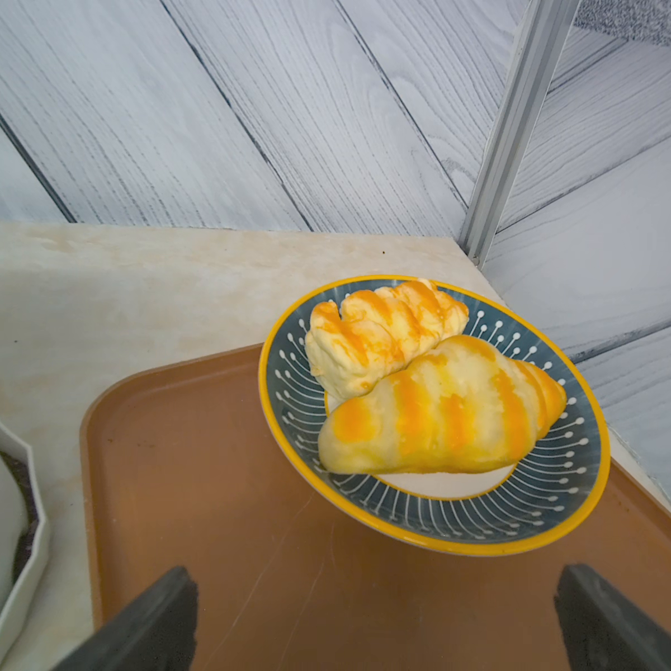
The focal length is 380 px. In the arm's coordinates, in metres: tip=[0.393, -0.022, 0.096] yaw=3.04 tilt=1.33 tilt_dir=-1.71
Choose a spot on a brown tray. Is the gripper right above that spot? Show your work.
Brown tray: pixel (316, 592)
Spot straight below the gripper: (350, 662)
Offset right in the picture ~ -0.016 m
Offset up in the picture ~ 0.022 m
Picture right, in the arm's axes = (cos(yaw), sin(yaw)) = (cos(3.04), sin(3.04)) = (-0.995, 0.101)
Picture up, in the arm's axes = (-sin(yaw), cos(yaw)) = (-0.101, -0.995)
Move = offset right * picture right + offset up * picture up = -0.016 * (-0.995, 0.101) + 0.022 * (-0.101, -0.995) = (0.014, -0.024) m
Target = tip + move = (0.393, -0.022) + (0.014, -0.024) = (0.407, -0.046) m
Length of the move = sqrt(0.014**2 + (-0.024)**2) = 0.028 m
Lined up (within 0.02 m)? 0.028 >= 0.02, so no
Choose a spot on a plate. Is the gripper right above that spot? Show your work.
Plate: pixel (506, 511)
Spot straight below the gripper: (350, 662)
Offset right in the picture ~ 0.070 m
Offset up in the picture ~ 0.054 m
Picture right, in the arm's axes = (cos(yaw), sin(yaw)) = (cos(3.04), sin(3.04)) = (-0.995, 0.101)
Picture up, in the arm's axes = (-sin(yaw), cos(yaw)) = (-0.101, -0.995)
Move = offset right * picture right + offset up * picture up = 0.070 * (-0.995, 0.101) + 0.054 * (-0.101, -0.995) = (-0.075, -0.047) m
Target = tip + move = (0.393, -0.022) + (-0.075, -0.047) = (0.318, -0.069) m
Length of the move = sqrt((-0.075)**2 + (-0.047)**2) = 0.089 m
Lined up (within 0.02 m)? 0.089 >= 0.02, so no
